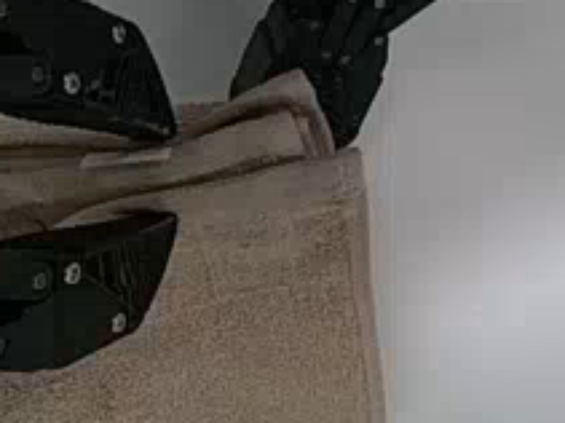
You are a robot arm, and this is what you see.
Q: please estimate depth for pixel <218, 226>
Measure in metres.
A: 0.224 metres
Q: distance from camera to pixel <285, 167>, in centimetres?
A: 21.4 centimetres
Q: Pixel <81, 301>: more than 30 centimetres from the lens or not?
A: No
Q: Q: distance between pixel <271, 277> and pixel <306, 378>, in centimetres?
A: 5.4 centimetres
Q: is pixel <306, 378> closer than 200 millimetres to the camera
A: No
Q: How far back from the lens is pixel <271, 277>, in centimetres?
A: 25.2 centimetres
